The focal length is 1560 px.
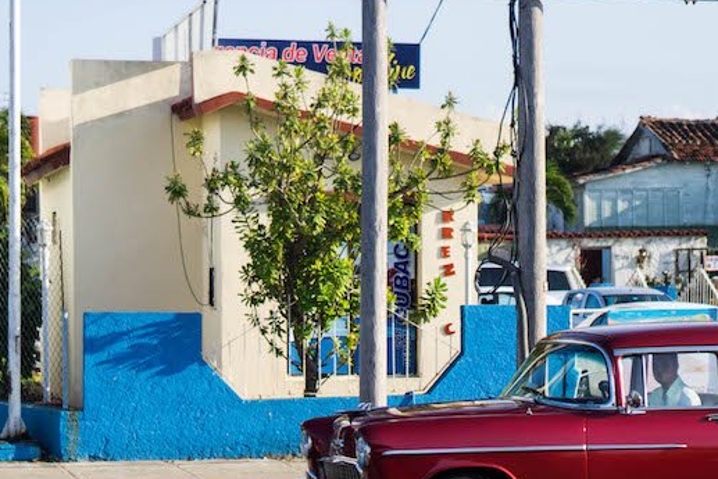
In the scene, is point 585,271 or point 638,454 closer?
point 638,454

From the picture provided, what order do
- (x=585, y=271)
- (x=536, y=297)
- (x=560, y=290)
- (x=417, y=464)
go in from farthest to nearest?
(x=585, y=271) > (x=560, y=290) > (x=536, y=297) > (x=417, y=464)

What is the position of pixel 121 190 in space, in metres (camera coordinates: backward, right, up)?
(-20.13, -3.04, 0.62)

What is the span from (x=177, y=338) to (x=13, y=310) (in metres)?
1.77

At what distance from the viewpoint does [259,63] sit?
2047cm

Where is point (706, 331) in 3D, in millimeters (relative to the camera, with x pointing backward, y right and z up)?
(-10271, 2293, -605)

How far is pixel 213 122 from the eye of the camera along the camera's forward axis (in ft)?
61.7

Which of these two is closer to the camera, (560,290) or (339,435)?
(339,435)

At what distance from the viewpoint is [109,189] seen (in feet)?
65.8

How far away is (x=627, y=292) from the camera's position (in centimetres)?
2860

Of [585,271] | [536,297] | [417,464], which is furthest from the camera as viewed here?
[585,271]

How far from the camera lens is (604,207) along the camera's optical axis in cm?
4610

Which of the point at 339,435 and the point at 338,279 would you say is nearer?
the point at 339,435

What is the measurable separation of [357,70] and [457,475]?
9319 millimetres

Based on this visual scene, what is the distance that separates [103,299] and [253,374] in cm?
282

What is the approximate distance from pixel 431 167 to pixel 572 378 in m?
8.66

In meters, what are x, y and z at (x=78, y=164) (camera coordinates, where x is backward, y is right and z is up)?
(-19.90, -3.55, 0.94)

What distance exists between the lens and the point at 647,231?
140 ft

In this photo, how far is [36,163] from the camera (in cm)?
2295

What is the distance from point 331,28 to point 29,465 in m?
5.38

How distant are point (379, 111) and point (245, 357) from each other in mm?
4989

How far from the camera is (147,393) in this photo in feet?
52.6

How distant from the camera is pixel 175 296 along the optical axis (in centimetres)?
2033
